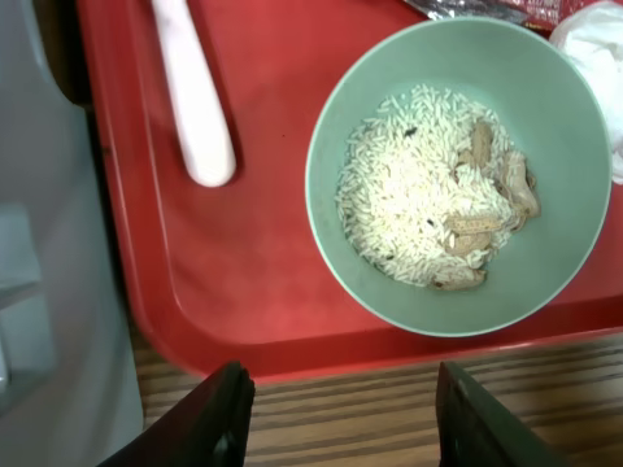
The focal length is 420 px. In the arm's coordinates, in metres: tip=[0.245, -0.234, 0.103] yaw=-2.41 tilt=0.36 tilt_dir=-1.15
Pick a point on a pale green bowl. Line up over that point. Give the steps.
Pale green bowl: pixel (475, 56)
Spot straight below the gripper: (315, 278)
Offset right in the image ≈ 0.062 m
Offset up in the image ≈ 0.098 m
Image right, in the arm's axes = (cos(yaw), sin(yaw)) = (cos(-2.41), sin(-2.41)) = (-0.744, -0.668)
Image up, in the arm's axes = (-sin(yaw), cos(yaw)) = (0.668, -0.744)
Move = offset right * image right + offset up * image up = 0.062 * (-0.744, -0.668) + 0.098 * (0.668, -0.744) = (0.019, -0.114) m
Target = tip + move = (0.245, -0.234) + (0.019, -0.114) = (0.264, -0.348) m
Length of the move = sqrt(0.019^2 + (-0.114)^2) = 0.116 m
Lined up to begin with (within 0.02 m)? 0.116 >= 0.02, so no
